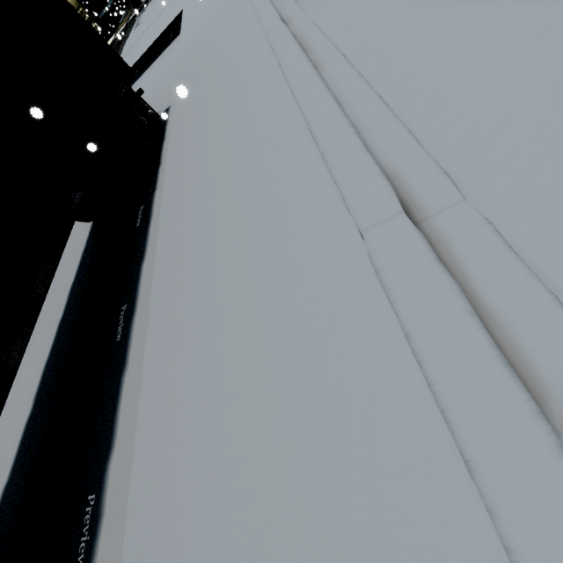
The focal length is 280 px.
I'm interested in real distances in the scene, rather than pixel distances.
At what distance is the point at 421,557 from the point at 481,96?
316 cm

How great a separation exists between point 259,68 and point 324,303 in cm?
446

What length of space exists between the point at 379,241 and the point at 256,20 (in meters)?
6.29

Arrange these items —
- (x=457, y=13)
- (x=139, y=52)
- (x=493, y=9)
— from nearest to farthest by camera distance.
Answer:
(x=493, y=9), (x=457, y=13), (x=139, y=52)

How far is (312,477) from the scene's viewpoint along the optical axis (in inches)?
63.7

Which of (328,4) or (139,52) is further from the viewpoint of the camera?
(139,52)

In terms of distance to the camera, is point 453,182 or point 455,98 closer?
point 453,182

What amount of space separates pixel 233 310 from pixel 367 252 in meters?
1.26

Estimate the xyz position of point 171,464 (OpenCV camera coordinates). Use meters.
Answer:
(-0.87, 1.44, 2.21)

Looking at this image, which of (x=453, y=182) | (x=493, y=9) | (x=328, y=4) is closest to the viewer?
(x=453, y=182)

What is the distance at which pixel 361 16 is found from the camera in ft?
13.0

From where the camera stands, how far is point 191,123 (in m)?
5.22

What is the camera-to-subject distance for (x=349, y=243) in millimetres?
2141

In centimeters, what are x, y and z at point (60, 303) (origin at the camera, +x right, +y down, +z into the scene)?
(-507, 51, 645)

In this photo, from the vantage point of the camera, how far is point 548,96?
2.05m

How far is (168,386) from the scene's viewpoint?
2.59 meters

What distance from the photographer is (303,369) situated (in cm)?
193

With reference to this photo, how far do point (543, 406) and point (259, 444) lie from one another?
5.18 ft

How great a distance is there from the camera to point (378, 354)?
5.55ft

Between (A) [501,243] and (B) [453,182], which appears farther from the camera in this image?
(B) [453,182]

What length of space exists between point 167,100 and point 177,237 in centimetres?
742

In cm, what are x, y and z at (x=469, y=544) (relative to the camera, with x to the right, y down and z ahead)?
(79, 110, 118)

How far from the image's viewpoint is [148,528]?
2080 millimetres
